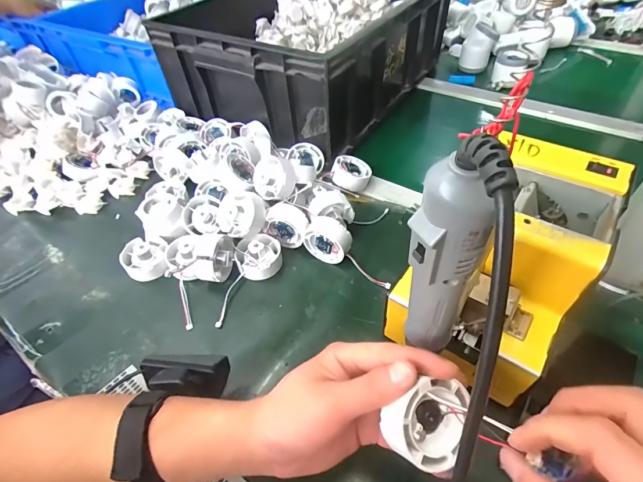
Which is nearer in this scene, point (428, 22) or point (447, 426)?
point (447, 426)

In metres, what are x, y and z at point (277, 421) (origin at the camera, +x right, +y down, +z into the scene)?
(-0.027, 0.113, 0.223)

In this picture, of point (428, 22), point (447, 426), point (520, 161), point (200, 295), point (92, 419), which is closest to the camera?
point (447, 426)

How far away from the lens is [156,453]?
0.24 m

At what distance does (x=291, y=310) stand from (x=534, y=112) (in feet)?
1.85

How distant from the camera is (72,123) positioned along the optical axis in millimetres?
603

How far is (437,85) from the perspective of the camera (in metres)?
0.73

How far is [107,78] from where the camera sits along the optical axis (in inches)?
27.70

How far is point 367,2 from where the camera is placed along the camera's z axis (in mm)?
709

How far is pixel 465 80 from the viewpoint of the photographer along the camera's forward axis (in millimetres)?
717

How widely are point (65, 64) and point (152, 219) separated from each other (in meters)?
0.63

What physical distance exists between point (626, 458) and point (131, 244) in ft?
1.54

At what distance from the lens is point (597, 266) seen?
23.6 centimetres

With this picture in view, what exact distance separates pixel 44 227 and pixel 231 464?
0.49 meters

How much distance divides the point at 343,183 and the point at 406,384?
34.1 cm

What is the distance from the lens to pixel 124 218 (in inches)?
20.96

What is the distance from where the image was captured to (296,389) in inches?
9.07

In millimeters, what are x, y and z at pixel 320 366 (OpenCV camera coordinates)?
(-1, 85, 241)

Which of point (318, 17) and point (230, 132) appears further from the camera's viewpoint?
point (318, 17)

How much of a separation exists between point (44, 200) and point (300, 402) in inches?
21.54

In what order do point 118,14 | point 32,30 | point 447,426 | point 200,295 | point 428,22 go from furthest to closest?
point 118,14 > point 32,30 > point 428,22 > point 200,295 > point 447,426

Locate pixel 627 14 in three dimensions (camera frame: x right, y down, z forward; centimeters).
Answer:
(69.8, -51.7, 81.7)

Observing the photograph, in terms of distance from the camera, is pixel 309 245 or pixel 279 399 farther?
pixel 309 245
